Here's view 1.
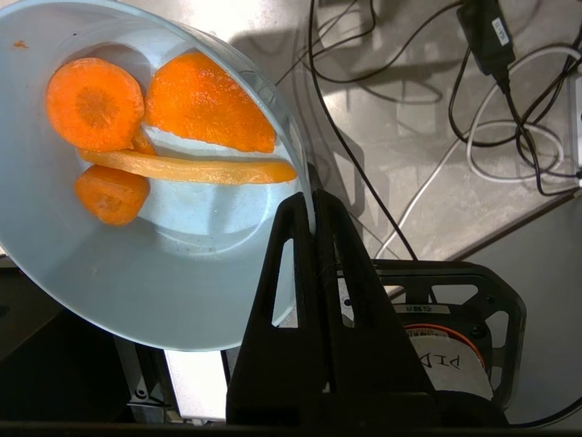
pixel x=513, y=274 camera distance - 772 millimetres.
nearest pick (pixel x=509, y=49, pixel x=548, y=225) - Pixel x=509, y=49.
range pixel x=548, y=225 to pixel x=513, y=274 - 128 millimetres.
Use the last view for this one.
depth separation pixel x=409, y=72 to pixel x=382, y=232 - 196 millimetres.
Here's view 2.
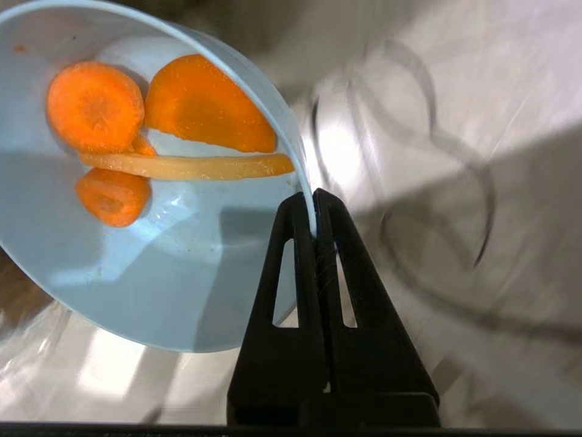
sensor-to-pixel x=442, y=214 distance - 697 millimetres.
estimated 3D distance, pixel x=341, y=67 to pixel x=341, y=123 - 92 millimetres.
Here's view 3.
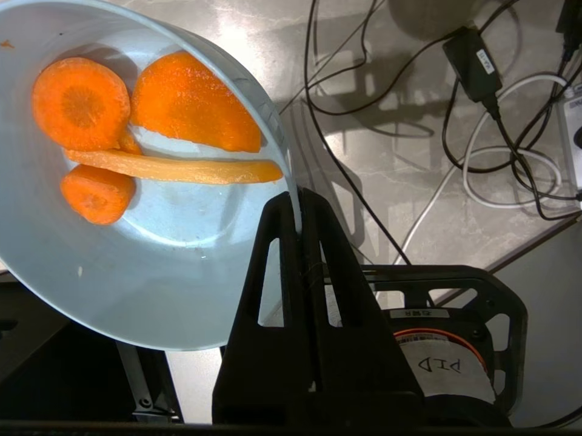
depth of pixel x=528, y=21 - 654 millimetres.
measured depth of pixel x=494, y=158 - 759 millimetres.
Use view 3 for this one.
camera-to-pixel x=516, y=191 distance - 785 millimetres.
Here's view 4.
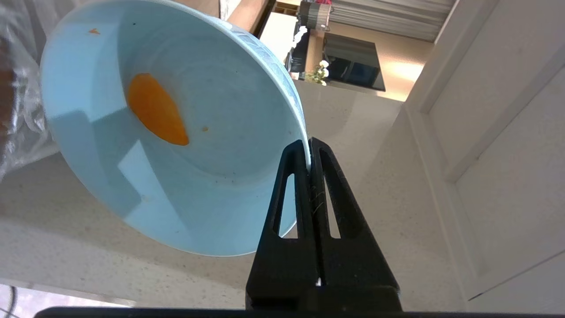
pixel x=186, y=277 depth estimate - 425 millimetres.
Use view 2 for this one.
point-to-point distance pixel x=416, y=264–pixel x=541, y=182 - 291 millimetres.
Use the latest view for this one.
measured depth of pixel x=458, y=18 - 566 millimetres.
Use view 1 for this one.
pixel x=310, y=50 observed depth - 677 millimetres.
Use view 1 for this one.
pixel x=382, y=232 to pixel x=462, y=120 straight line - 281 millimetres.
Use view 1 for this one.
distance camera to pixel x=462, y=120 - 718 millimetres.
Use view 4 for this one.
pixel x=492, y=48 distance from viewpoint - 485 millimetres.
